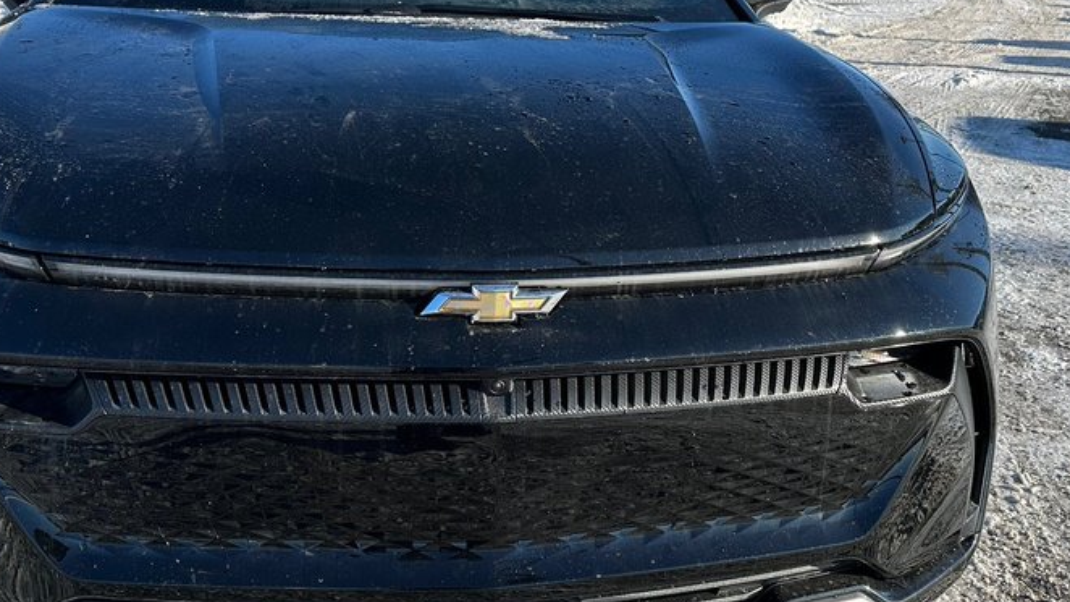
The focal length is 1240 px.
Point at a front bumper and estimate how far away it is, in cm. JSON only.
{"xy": [393, 515], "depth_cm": 185.5}
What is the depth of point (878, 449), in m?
2.00
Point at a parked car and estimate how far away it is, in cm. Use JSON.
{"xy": [398, 305], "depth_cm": 186.2}
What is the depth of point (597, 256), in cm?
193.8
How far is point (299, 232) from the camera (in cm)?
192.3
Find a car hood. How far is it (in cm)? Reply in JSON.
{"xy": [419, 144], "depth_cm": 214.1}
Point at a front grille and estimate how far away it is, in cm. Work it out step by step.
Location: (466, 395)
Edge pixels: (94, 402), (842, 376)
Span in the image = sqrt((842 - 94)^2 + (402 - 376)^2) = 748 px
True span ≈ 111.4 cm
Distance from the camera = focal length * true span / span in the image = 1240 * 111.4 / 748 = 184.7 cm
